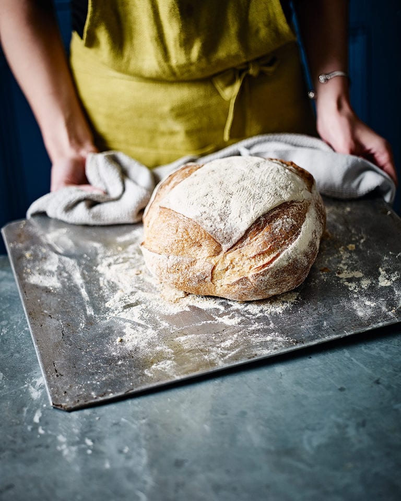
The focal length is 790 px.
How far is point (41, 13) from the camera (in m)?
1.145
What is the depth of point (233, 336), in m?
0.887
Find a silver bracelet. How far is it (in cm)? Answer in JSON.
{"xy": [326, 79], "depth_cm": 120.7}
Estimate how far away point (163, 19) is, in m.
1.068
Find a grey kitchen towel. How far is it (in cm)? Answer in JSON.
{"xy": [144, 180], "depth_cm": 113.7}
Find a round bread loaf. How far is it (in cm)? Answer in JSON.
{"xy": [235, 228], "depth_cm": 92.9}
